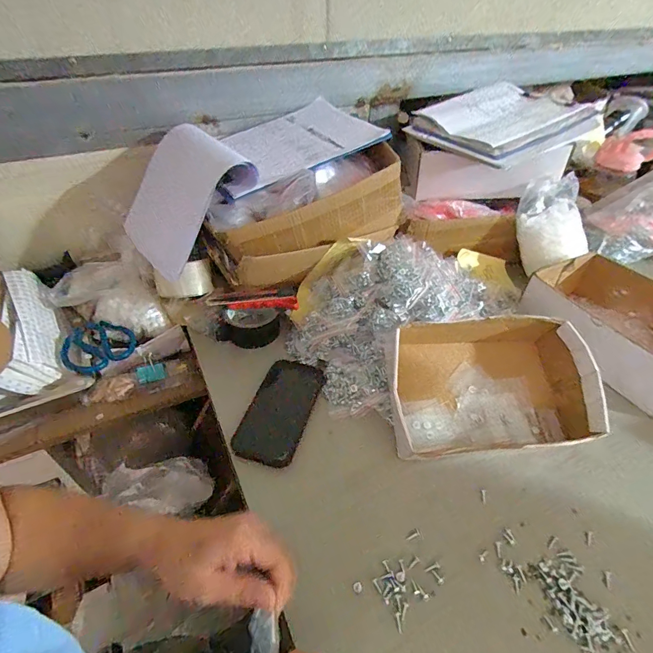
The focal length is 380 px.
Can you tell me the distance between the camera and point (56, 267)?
74.9 centimetres

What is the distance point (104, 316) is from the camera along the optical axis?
654 mm

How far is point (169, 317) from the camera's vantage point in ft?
2.12

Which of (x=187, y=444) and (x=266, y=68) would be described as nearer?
(x=266, y=68)

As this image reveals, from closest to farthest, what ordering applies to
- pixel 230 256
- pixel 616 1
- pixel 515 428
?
pixel 515 428
pixel 230 256
pixel 616 1

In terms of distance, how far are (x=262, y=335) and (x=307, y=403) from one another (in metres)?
0.16

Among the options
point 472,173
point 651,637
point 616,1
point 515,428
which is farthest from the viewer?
point 616,1

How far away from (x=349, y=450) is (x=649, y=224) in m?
0.82

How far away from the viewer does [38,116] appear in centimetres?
60.2

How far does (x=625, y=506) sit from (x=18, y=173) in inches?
40.01

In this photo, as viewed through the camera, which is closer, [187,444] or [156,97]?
[156,97]

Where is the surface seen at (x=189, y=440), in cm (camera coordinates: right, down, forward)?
(-30.1, 25.0, 82.6)

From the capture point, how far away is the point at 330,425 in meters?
0.51

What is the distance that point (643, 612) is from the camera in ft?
1.20

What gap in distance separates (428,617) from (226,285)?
529 mm

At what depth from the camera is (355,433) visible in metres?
0.50

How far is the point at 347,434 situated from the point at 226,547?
237 millimetres

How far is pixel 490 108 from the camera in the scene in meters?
0.82

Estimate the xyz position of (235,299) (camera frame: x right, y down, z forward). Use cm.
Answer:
(-15.7, -4.6, 65.2)

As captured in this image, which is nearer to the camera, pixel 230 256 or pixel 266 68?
pixel 230 256

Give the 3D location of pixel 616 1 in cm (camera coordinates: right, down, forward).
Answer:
(76.4, -85.6, 99.4)

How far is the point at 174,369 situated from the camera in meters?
0.67

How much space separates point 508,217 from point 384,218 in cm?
26.2
